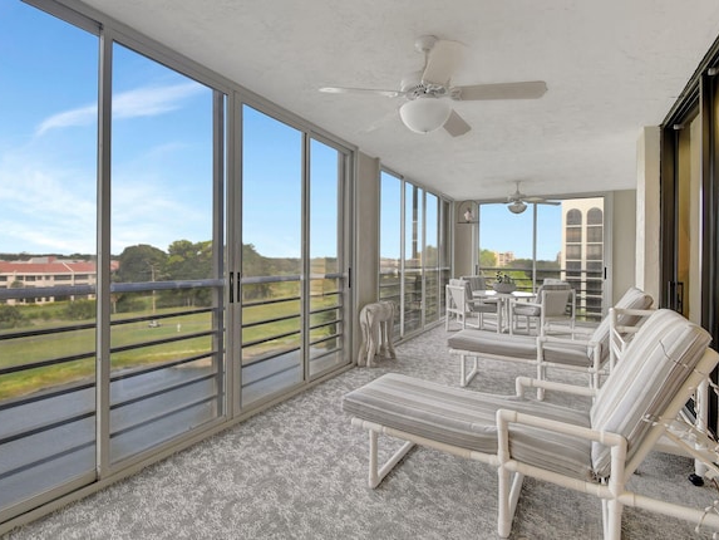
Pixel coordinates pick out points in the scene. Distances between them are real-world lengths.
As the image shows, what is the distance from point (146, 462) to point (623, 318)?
141 inches

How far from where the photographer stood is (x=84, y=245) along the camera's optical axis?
201 cm

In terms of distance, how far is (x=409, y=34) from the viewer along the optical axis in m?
2.20

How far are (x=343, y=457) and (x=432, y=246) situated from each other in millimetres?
5042

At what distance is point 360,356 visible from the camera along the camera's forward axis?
4398mm

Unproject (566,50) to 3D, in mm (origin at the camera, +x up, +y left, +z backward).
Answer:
(1255, -1183, -2411)

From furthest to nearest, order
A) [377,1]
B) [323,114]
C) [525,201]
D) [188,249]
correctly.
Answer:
[525,201], [323,114], [188,249], [377,1]

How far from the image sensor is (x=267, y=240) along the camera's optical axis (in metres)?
3.21

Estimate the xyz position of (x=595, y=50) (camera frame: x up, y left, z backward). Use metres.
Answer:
(1.26, -1.35, -2.42)

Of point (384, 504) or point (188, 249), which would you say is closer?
point (384, 504)

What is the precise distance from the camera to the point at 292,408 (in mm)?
3139

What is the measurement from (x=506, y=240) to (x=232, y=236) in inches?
262

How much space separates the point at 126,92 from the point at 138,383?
161 cm

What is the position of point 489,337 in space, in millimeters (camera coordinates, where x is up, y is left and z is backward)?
(-577, -1118, -3594)

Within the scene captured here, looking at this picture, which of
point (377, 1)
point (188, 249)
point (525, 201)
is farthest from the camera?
point (525, 201)

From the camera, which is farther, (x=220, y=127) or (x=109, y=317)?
(x=220, y=127)

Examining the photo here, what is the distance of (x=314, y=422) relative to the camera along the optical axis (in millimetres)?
2878

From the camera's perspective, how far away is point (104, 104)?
205cm

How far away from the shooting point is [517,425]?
1.72 metres

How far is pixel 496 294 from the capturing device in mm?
5932

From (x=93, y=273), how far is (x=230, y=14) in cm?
147

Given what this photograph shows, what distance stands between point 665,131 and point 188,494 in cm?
445

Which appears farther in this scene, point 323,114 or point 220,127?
point 323,114
